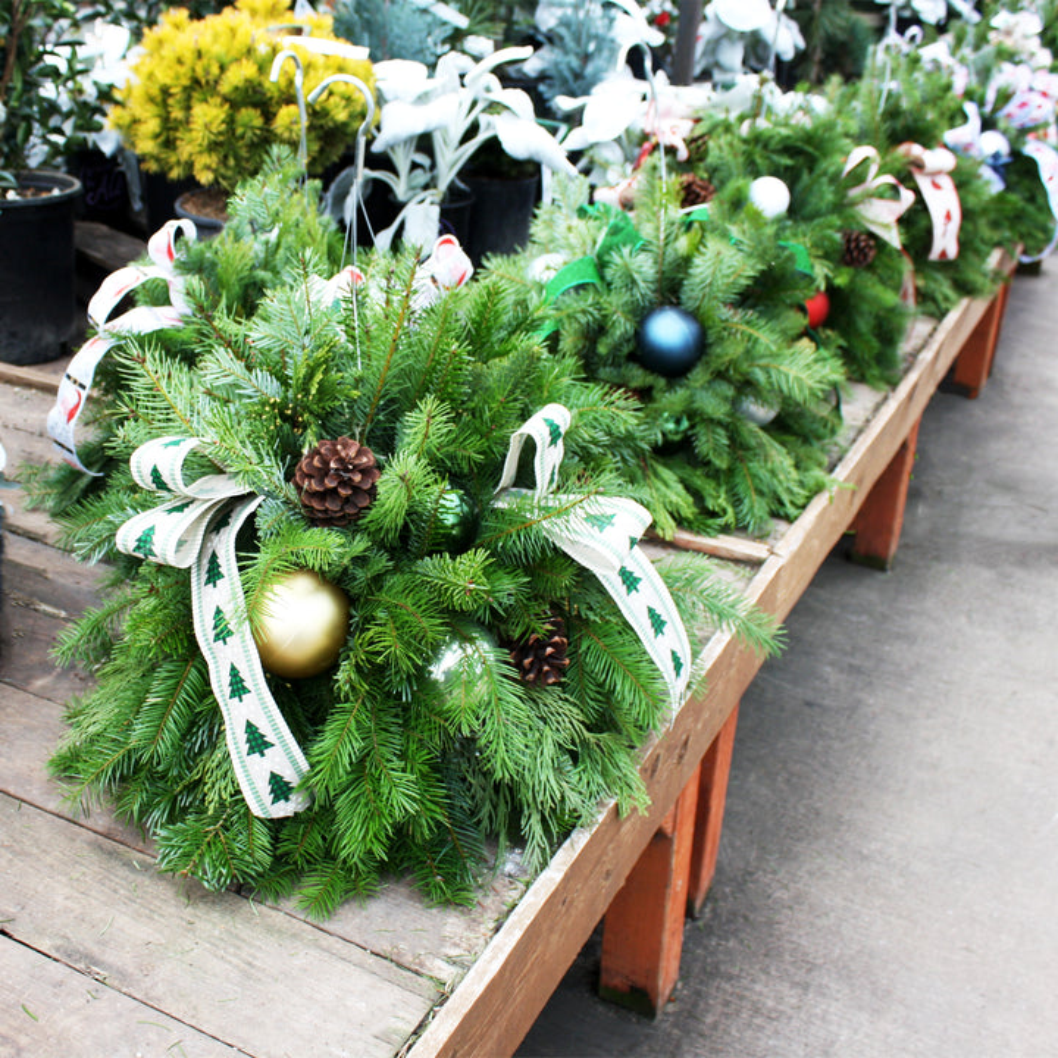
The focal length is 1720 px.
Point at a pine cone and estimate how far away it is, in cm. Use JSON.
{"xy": [337, 481], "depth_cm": 120.1}
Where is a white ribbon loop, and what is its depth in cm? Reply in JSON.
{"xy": [219, 616], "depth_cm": 118.7}
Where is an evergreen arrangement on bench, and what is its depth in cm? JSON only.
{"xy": [366, 576], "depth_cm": 120.1}
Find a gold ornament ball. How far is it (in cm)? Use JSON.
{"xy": [301, 625], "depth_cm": 117.6}
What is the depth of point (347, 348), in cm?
129.6
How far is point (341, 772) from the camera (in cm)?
115.8
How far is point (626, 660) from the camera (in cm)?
125.3
